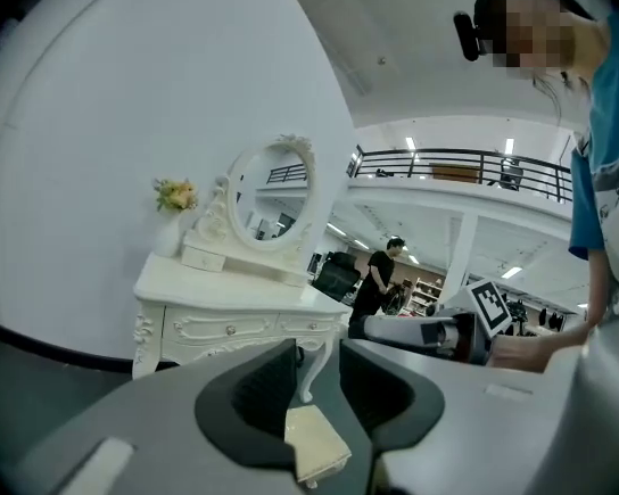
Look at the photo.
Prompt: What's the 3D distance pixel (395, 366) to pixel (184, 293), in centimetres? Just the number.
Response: 53.6

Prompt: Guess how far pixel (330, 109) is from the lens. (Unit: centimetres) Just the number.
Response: 101.0

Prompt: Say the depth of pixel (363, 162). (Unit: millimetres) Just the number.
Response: 3743

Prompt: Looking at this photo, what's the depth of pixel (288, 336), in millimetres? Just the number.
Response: 712

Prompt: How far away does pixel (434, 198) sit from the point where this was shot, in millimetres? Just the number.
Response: 2351

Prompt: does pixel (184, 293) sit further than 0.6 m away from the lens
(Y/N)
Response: N

